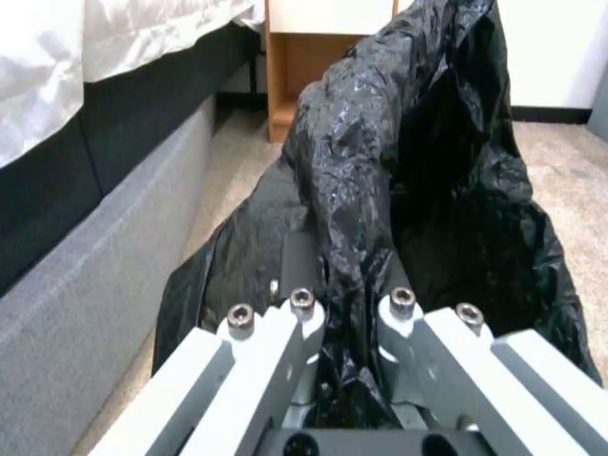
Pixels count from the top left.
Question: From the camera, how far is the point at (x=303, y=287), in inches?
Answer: 3.9 in

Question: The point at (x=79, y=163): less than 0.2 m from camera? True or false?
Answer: false

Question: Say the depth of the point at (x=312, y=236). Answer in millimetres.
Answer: 118 mm

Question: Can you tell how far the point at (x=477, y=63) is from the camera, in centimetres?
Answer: 15.8 cm

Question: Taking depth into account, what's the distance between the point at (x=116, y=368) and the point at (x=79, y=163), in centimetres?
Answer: 20.9 cm

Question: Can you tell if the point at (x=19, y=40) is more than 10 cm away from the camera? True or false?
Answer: true

